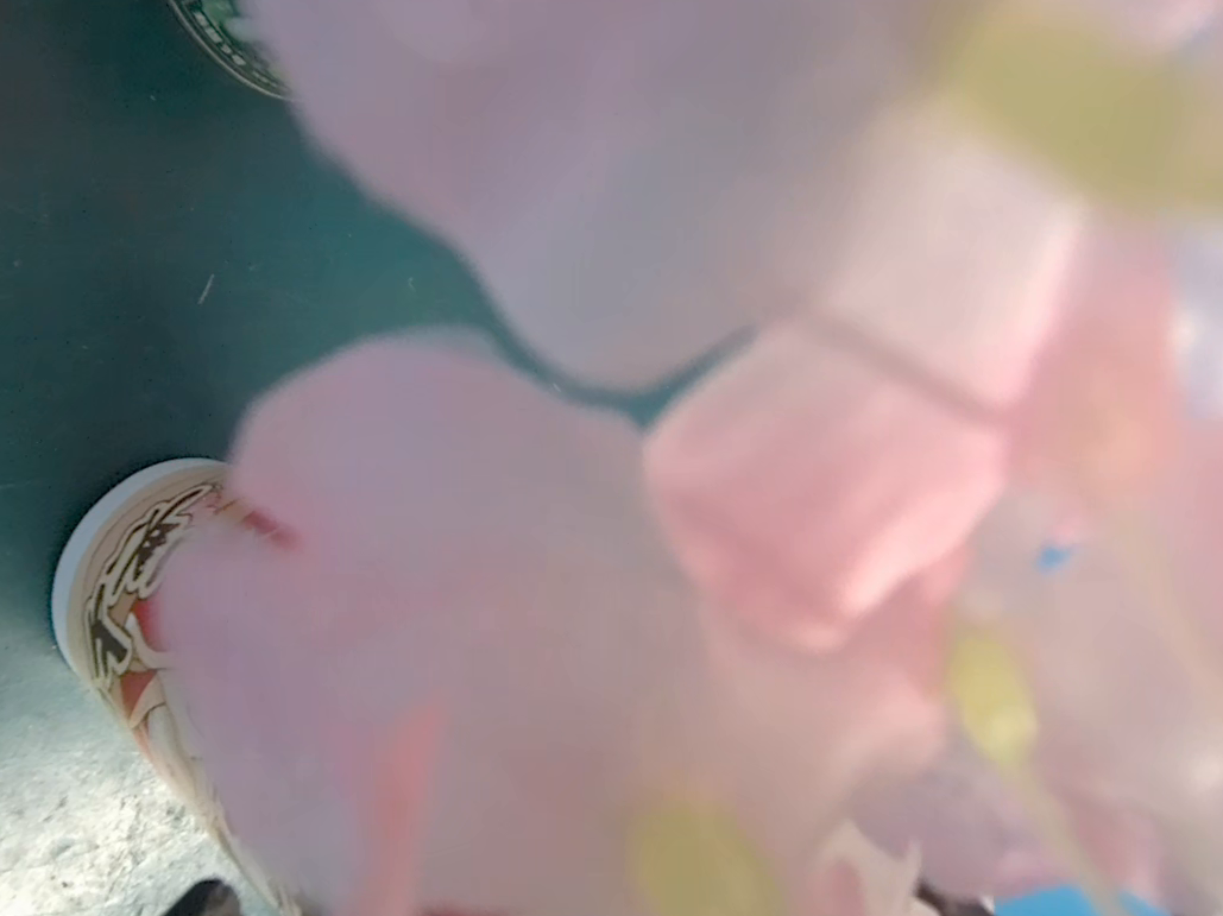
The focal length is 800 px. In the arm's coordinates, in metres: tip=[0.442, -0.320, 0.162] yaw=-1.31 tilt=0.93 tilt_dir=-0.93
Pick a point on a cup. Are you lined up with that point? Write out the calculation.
Cup: pixel (128, 600)
Where the gripper would land if lowered straight down: (137, 622)
Offset right in the picture ≈ 0.000 m
Offset up in the picture ≈ 0.004 m
Picture right, in the arm's axes = (cos(yaw), sin(yaw)) = (cos(-1.31), sin(-1.31)) = (0.258, -0.966)
Picture up, in the arm's axes = (-sin(yaw), cos(yaw)) = (0.966, 0.258)
Move = offset right · picture right + offset up · picture up = 0.000 · (0.258, -0.966) + 0.004 · (0.966, 0.258) = (0.004, 0.001) m
Goal = tip + move = (0.442, -0.320) + (0.004, 0.001) = (0.446, -0.319) m
Distance to move = √(0.004² + 0.001²) = 0.004 m
Lined up (within 0.02 m)? 0.004 < 0.02, so yes
